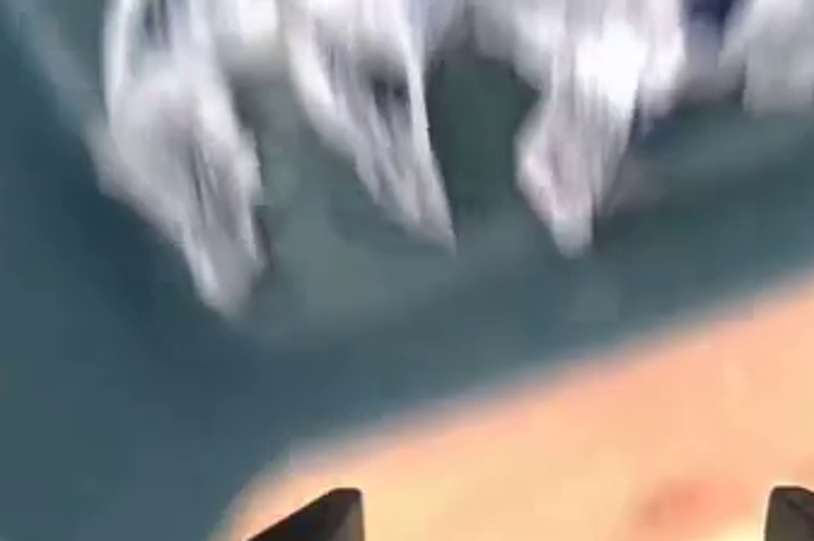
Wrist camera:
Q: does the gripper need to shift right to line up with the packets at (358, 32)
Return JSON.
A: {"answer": false}
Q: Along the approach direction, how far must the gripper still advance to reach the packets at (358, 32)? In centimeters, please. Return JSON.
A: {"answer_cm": 6.9}
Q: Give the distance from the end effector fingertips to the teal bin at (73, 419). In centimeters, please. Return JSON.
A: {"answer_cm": 10.7}
